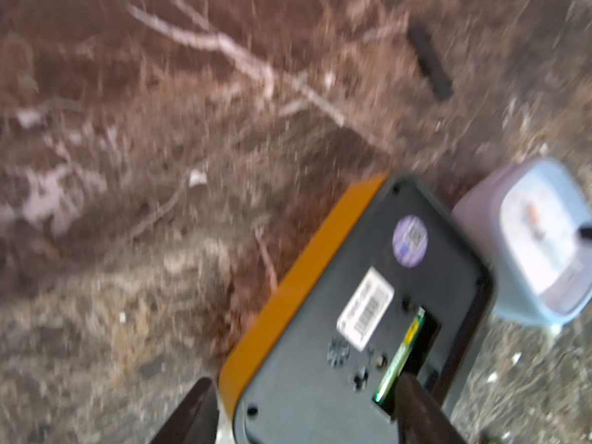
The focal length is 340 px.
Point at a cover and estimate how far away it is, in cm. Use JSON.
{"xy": [430, 61], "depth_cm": 24.7}
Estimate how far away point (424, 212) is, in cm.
18.5
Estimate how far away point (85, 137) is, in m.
0.157
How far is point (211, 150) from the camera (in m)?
0.179
